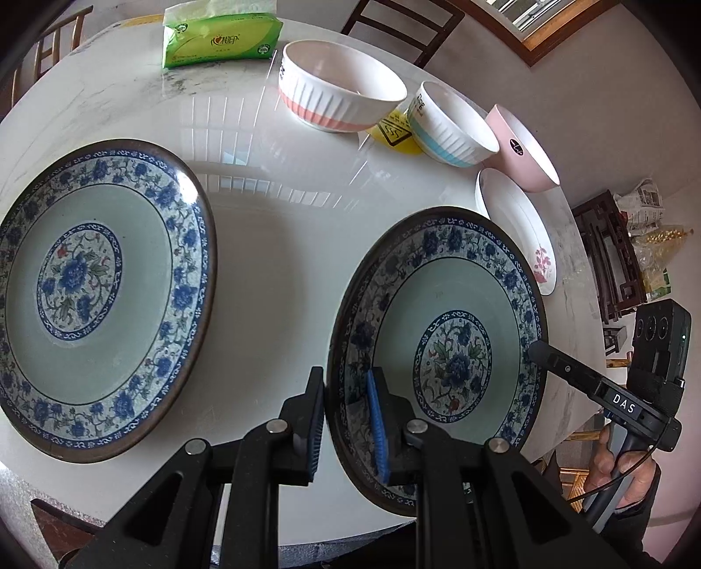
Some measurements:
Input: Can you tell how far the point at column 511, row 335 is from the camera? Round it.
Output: 18 cm
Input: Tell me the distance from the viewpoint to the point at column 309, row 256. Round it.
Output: 17 cm
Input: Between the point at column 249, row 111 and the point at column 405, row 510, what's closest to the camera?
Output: the point at column 405, row 510
